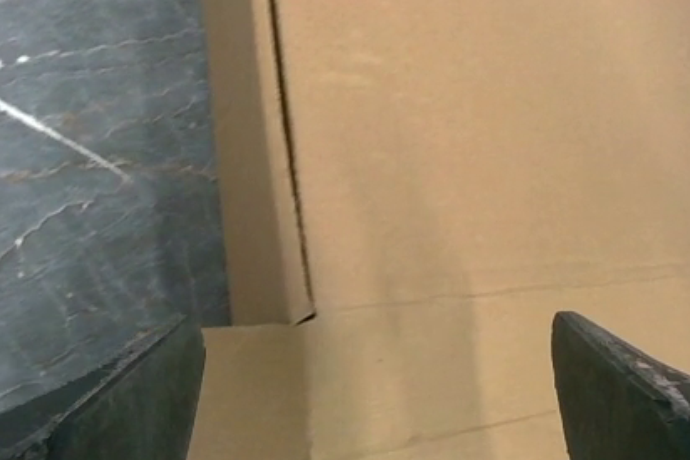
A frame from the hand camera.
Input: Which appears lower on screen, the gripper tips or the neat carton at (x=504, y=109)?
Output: the gripper tips
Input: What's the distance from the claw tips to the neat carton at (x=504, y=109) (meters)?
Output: 0.105
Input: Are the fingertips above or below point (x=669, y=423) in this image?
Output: above
